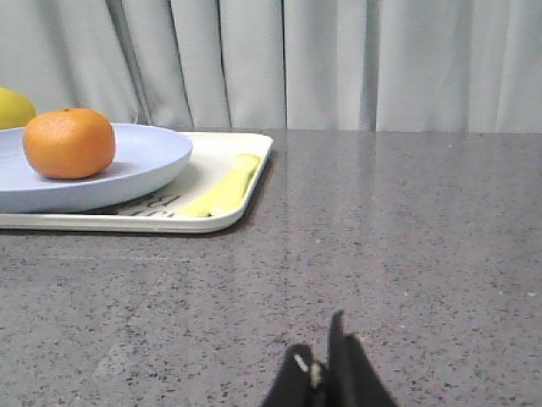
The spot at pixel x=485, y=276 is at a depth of 37.1cm.
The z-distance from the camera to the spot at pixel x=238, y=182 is 51.8cm.
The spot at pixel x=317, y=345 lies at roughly 30.4cm from the camera.
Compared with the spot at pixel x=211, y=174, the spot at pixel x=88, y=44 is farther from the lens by 19.1cm.
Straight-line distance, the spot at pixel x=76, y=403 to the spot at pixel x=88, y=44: 59.0cm.
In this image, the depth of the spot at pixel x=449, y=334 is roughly 31.0cm.
